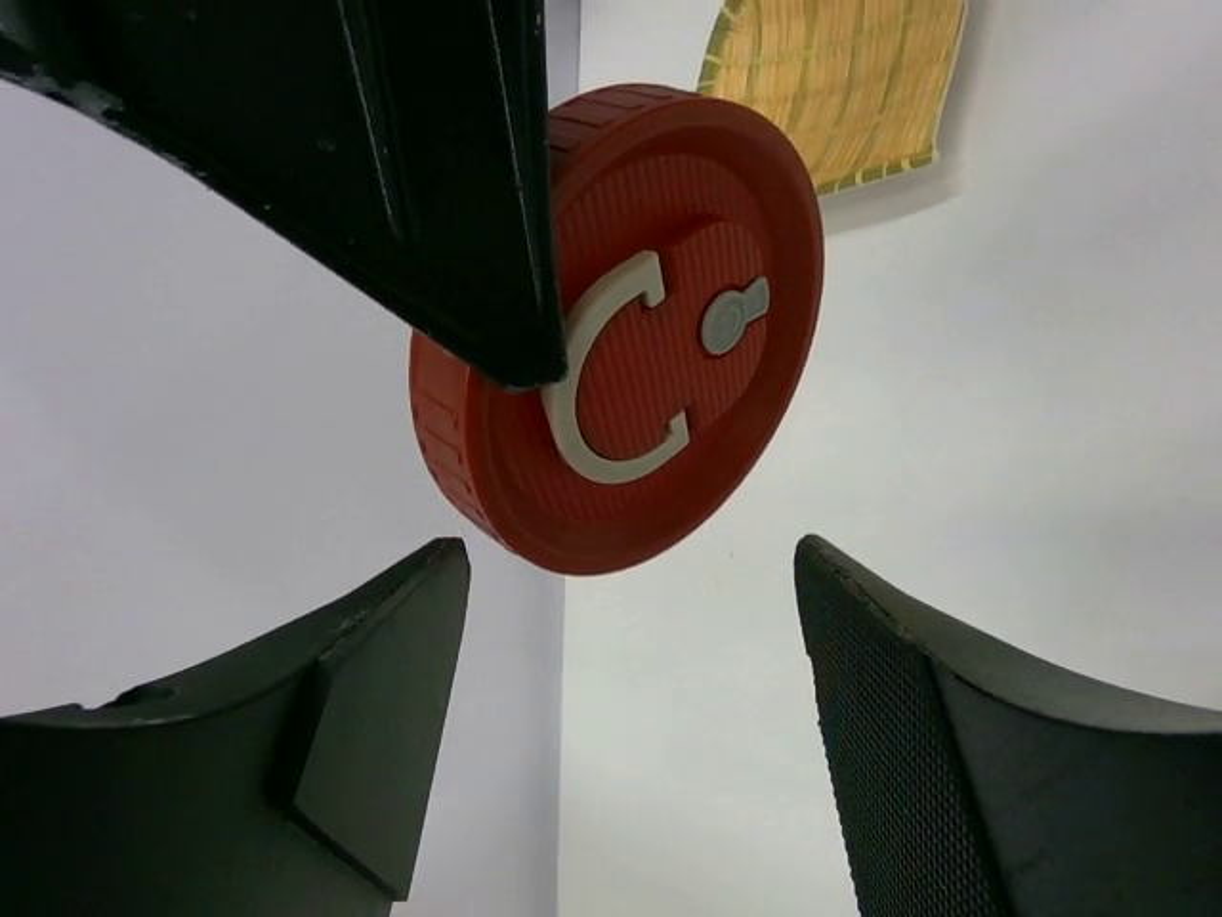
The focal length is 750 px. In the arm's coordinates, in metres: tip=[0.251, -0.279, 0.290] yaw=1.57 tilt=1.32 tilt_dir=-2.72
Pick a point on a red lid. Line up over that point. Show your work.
Red lid: pixel (648, 384)
Spot straight below the gripper: (1215, 585)
Error right in the image ≈ -0.005 m
Error up in the image ≈ 0.038 m
Image right, in the arm's axes = (cos(yaw), sin(yaw)) = (cos(1.57), sin(1.57)) = (0.001, 1.000)
Image up, in the arm's axes = (-sin(yaw), cos(yaw)) = (-1.000, 0.001)
Move = error right · image right + error up · image up = -0.005 · (0.001, 1.000) + 0.038 · (-1.000, 0.001) = (-0.038, -0.005) m
Target = tip + move = (0.251, -0.279) + (-0.038, -0.005) = (0.213, -0.284) m
Distance to move = √((-0.038)² + (-0.005)²) = 0.038 m
Already lined up (within 0.02 m)? 0.038 ≥ 0.02, so no
